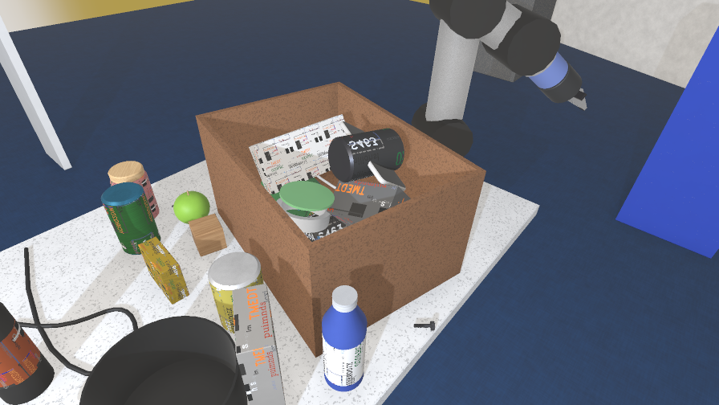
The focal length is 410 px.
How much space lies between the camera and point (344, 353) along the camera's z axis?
0.511 metres

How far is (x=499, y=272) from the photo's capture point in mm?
1590

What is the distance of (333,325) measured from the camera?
0.494 metres

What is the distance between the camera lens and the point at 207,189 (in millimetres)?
924

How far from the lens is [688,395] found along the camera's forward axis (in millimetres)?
1223

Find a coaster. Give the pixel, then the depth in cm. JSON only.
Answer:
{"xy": [306, 195], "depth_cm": 65.7}

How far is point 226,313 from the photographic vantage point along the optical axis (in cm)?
60.1

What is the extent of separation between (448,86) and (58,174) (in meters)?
2.040

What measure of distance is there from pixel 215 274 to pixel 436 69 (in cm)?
55.4

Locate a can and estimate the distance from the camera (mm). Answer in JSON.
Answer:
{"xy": [363, 151], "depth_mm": 645}

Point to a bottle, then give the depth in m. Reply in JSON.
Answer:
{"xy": [343, 341], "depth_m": 0.495}

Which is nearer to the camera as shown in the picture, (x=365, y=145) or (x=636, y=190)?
(x=365, y=145)

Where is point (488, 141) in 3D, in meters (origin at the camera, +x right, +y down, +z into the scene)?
(0.749, -0.357, 2.405)

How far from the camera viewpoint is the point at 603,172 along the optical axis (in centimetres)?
217.5

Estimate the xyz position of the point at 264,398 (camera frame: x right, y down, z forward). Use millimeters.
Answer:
(-111, 229, 482)

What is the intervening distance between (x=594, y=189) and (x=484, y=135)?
26.55 inches

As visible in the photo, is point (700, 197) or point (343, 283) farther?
point (700, 197)

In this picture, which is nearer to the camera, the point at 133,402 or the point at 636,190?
the point at 133,402

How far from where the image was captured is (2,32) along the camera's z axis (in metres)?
1.653

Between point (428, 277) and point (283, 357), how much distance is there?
259mm
